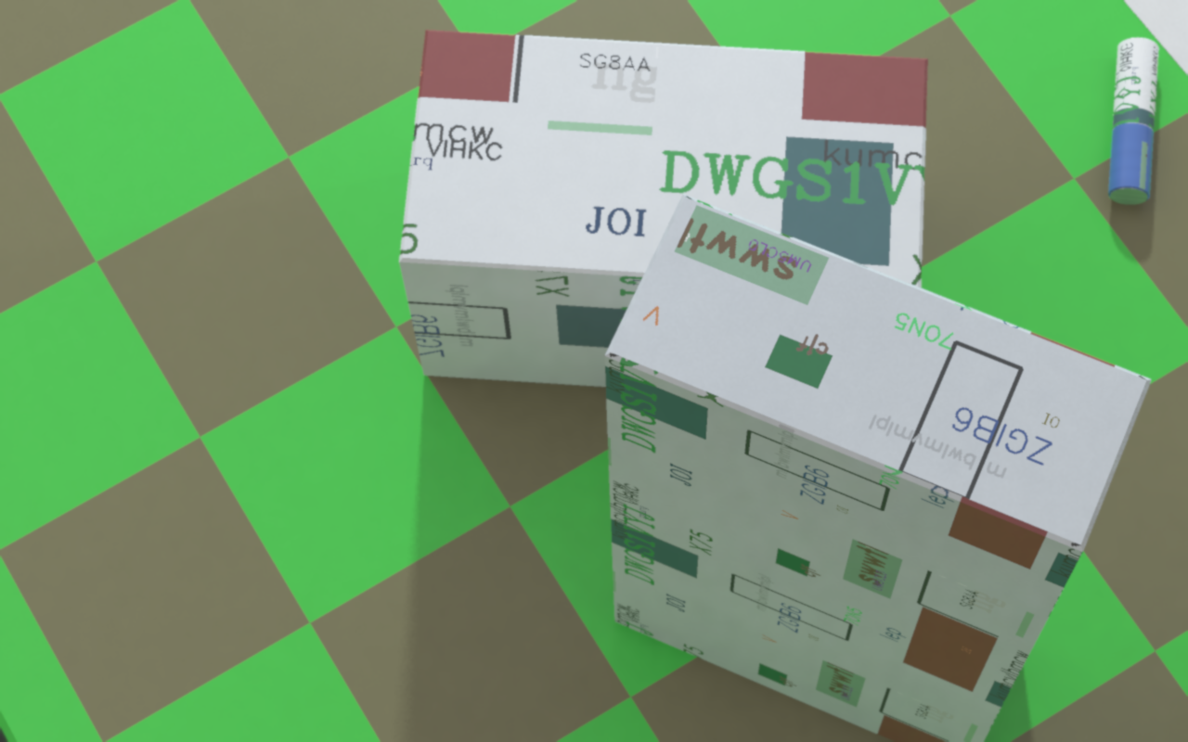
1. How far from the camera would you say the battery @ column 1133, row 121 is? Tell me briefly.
66.1 centimeters or so.
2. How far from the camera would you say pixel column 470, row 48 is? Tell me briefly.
60.3 centimeters or so.
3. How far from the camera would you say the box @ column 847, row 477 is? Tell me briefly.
46.6 centimeters or so.
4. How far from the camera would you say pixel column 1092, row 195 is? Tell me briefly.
66.5 centimeters or so.
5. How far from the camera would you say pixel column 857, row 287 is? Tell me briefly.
46.7 centimeters or so.
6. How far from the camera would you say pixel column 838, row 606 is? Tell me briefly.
53.7 centimeters or so.
